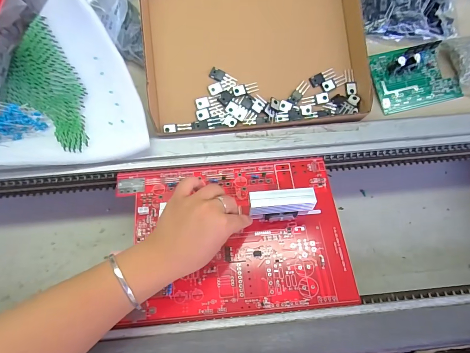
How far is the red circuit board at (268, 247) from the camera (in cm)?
36.1
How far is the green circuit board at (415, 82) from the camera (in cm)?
45.8
